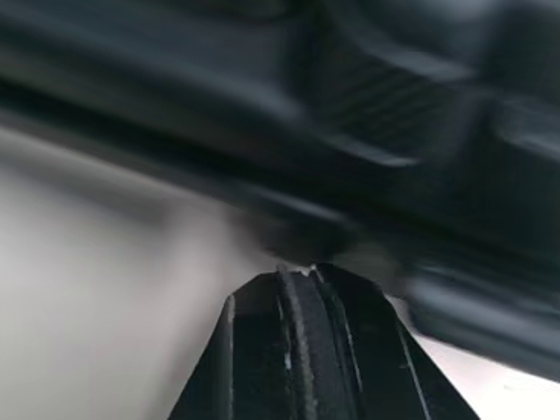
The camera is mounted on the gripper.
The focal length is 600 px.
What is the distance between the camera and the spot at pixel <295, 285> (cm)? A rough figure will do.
About 8 centimeters
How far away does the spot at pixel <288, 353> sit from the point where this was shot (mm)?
About 67 millimeters
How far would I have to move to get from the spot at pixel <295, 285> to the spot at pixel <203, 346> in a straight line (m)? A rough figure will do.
About 0.02 meters
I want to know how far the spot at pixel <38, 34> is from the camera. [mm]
About 60 millimeters
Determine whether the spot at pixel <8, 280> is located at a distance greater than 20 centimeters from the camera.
No
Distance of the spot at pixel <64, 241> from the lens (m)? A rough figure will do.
About 0.09 meters
